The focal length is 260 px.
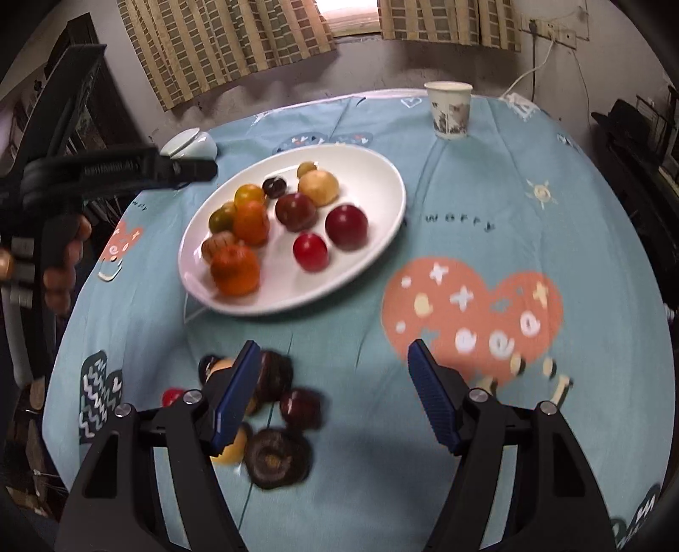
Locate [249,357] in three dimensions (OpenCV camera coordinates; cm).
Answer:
(-3.5, 3.3, 10.0)

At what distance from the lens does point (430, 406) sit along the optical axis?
0.086 metres

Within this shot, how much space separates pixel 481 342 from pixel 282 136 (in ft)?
1.489

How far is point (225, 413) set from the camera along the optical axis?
69 millimetres

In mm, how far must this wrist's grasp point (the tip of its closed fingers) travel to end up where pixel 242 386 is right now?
55

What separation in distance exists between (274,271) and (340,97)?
47.8cm

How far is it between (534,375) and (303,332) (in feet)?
0.609

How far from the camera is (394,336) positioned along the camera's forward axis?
0.187 meters

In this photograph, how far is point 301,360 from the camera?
194 millimetres

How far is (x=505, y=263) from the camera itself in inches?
7.57

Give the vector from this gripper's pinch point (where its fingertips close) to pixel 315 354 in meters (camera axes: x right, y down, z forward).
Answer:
(-0.017, 0.022, 0.065)

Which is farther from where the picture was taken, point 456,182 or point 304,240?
point 456,182

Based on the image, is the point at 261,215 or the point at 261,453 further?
the point at 261,215

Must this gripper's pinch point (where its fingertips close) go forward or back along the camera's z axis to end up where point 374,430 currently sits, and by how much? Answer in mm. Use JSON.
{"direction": "forward", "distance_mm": 25}

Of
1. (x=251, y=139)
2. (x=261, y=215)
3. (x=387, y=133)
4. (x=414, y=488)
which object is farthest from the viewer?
(x=251, y=139)

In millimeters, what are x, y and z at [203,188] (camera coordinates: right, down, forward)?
(-233, -157, 398)

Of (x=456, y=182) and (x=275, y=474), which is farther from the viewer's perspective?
(x=456, y=182)

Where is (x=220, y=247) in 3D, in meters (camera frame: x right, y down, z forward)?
(-0.111, -0.029, 0.234)

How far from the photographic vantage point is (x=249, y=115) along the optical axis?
3.259 feet

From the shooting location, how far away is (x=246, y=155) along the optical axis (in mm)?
427

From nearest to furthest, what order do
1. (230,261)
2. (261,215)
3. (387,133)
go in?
(230,261) < (261,215) < (387,133)

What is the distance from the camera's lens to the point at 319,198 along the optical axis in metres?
0.270

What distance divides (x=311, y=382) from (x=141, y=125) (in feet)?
5.769

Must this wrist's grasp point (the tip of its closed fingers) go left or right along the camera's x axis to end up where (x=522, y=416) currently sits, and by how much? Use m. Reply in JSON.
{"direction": "right", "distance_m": 0.063}

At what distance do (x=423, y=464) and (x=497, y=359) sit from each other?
3.55 inches

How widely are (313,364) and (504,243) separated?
0.198 meters

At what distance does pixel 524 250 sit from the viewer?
192 millimetres
